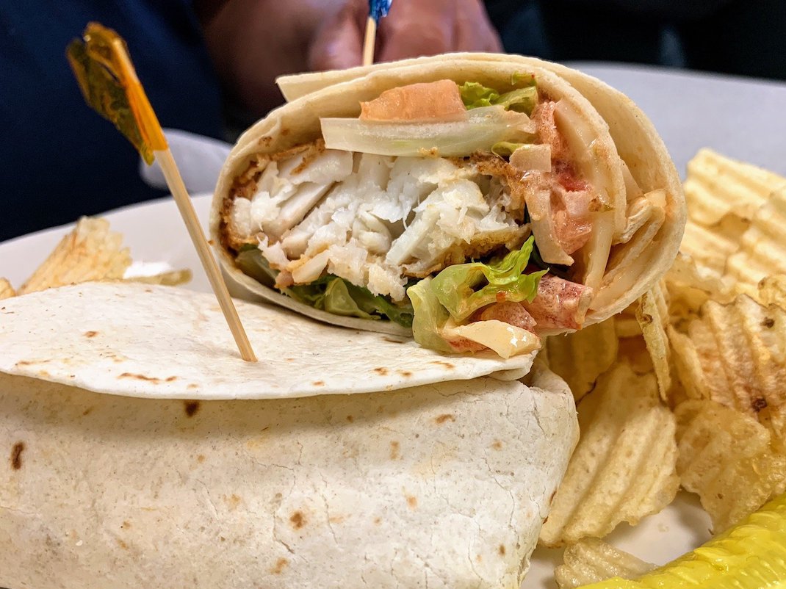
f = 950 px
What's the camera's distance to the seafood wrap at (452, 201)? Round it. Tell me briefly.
The depth is 17 centimeters.
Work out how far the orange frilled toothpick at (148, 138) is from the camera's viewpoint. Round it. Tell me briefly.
Roughly 15 centimeters.
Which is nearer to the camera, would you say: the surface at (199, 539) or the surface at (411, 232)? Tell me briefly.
The surface at (199, 539) is the nearer one.
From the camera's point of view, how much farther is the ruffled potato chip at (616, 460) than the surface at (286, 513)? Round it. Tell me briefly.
The ruffled potato chip at (616, 460) is 3 centimeters farther back.
